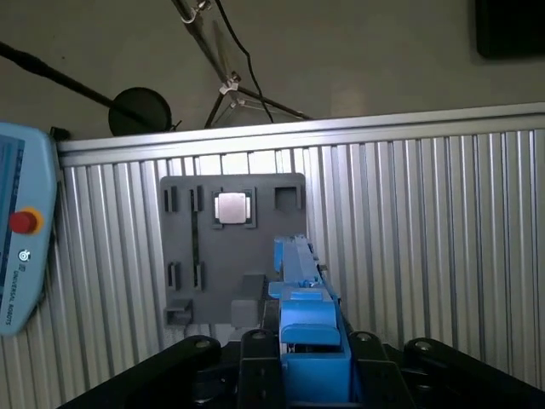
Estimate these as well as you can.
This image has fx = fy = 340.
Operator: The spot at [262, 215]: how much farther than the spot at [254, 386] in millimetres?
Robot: 387
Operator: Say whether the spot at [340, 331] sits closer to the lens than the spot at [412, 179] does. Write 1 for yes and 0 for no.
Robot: 1
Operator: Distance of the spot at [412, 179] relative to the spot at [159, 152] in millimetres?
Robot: 360
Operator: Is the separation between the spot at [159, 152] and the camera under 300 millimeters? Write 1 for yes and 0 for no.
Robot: 0
